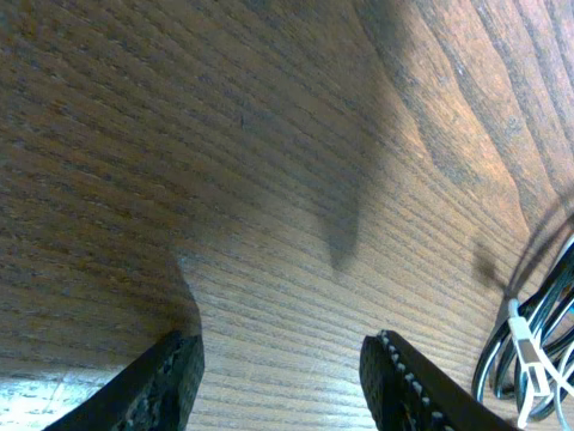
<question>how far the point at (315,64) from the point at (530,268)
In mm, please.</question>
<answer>153 mm</answer>
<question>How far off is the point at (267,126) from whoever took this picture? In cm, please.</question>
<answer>8.8 cm</answer>
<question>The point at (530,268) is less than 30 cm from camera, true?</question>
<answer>Yes</answer>
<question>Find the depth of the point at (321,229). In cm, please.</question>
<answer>10.7 cm</answer>
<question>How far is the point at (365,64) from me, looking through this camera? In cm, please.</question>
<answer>9.4 cm</answer>
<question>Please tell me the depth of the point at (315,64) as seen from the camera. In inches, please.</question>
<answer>3.5 in</answer>
